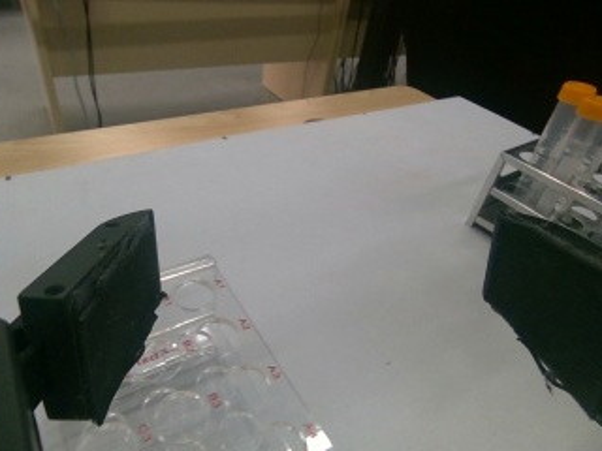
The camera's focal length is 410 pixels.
From where the picture was taken, the spot at (365,124) is about 0.5 metres away.
The distance separating the spot at (247,378) and the spot at (40,66) is roughly 1.5 metres.
Out of the spot at (288,55) and the spot at (501,91), the one further from the camera is the spot at (288,55).
From where the picture was taken, the spot at (40,66) is about 1.3 metres away.
The spot at (589,153) and the spot at (444,70) differ in depth, and the closer of them is the spot at (589,153).
The spot at (444,70) and the spot at (365,124) are 1.0 metres apart.
